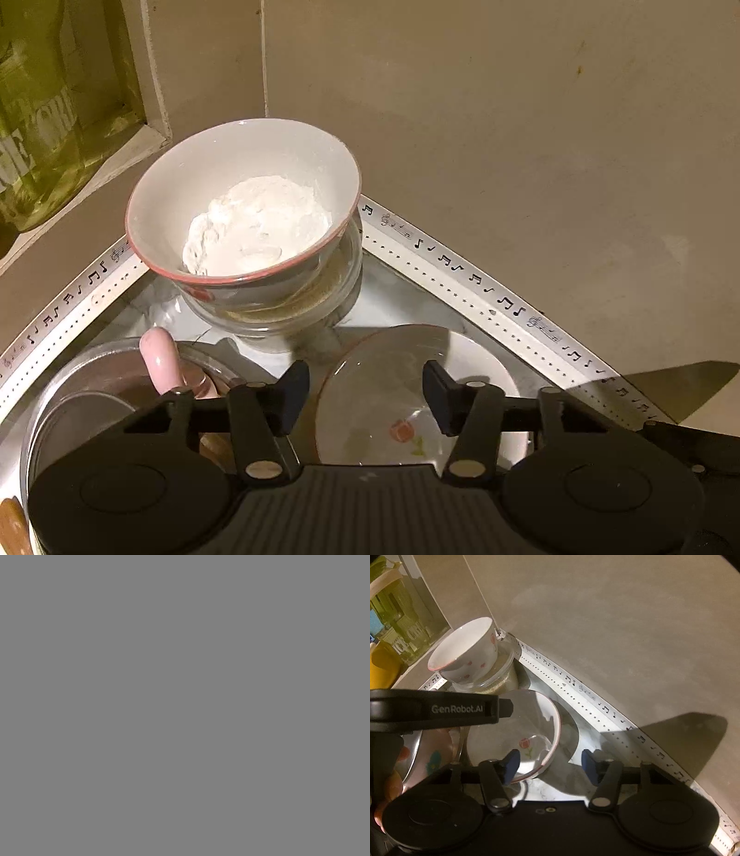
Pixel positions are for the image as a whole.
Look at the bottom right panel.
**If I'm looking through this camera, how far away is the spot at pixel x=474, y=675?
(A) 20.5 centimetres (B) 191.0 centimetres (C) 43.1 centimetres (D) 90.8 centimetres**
A

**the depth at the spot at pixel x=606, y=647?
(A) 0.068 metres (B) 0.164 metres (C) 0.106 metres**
C

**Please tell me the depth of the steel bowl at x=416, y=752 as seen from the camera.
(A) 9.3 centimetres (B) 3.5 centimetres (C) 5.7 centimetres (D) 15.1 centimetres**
D

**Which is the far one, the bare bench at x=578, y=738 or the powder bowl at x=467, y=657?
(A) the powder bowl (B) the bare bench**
B

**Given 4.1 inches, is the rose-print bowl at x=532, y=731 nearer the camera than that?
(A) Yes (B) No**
B

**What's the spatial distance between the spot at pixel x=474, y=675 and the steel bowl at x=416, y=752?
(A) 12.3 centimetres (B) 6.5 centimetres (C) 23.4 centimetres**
A

